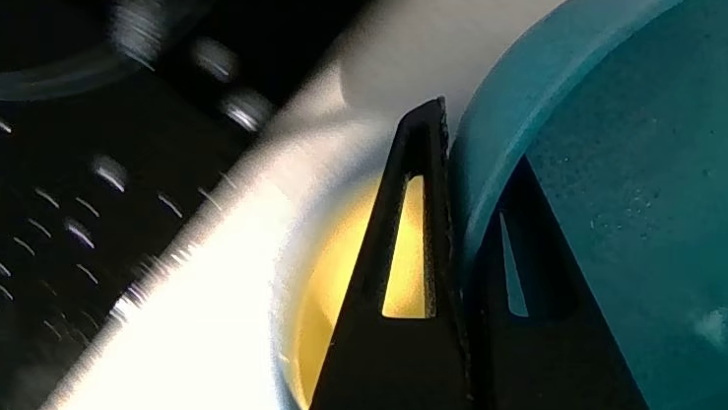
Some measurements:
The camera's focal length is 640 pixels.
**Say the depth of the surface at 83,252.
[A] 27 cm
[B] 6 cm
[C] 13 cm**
A

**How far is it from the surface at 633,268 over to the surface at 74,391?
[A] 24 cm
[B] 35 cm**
A

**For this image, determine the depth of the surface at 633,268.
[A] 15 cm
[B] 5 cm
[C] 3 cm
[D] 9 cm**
A

